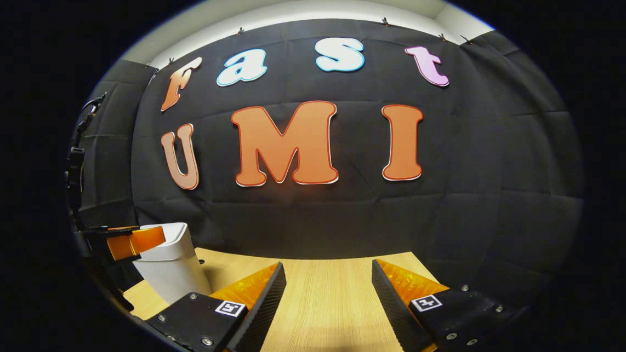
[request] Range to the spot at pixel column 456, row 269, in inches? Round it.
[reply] 22 inches.
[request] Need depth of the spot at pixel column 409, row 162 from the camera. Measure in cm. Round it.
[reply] 54 centimetres.
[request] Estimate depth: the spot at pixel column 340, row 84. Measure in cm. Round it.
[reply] 52 centimetres.
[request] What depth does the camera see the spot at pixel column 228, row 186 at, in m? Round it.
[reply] 0.60 metres.
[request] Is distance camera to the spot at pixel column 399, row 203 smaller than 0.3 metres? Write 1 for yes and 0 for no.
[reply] 0
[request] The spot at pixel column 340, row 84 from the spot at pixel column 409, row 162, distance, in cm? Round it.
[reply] 39 centimetres.
